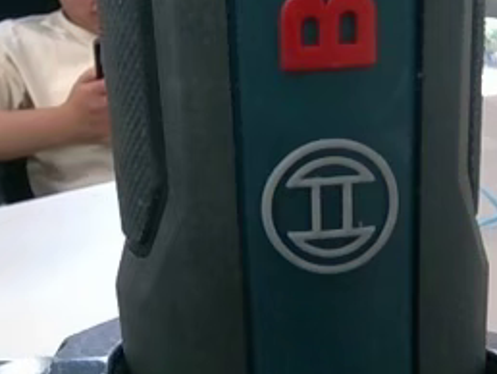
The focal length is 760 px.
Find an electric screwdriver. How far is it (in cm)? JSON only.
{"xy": [291, 184], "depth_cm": 6.4}
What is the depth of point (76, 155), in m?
1.036
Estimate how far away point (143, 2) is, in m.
0.064
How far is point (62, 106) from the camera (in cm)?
99.8
